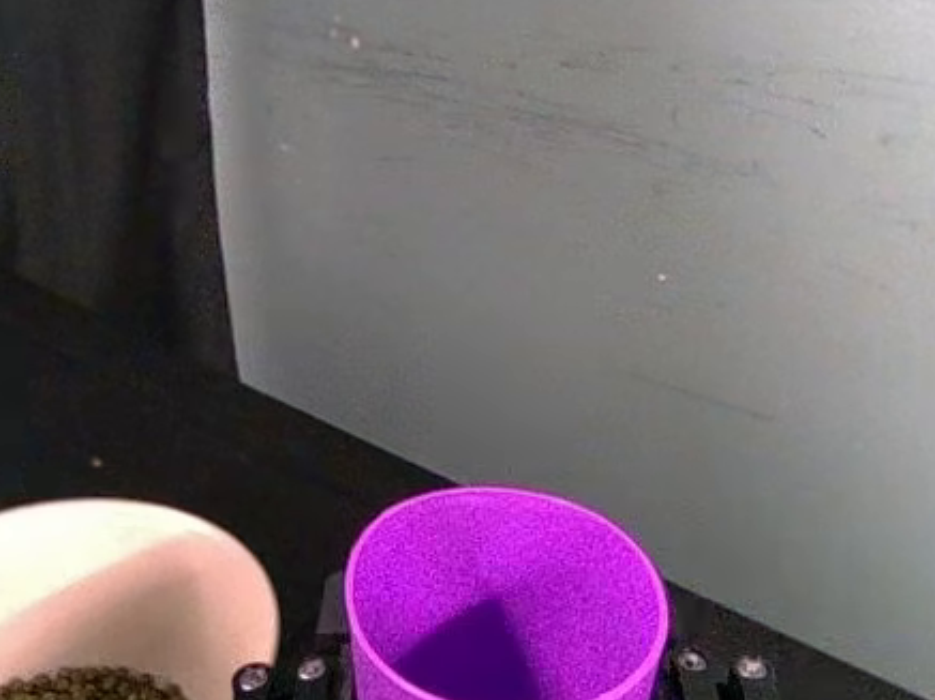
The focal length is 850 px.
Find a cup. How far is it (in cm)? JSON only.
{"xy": [510, 617], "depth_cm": 16.1}
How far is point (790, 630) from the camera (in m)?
0.714
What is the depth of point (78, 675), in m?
0.301
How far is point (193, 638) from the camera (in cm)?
29.8
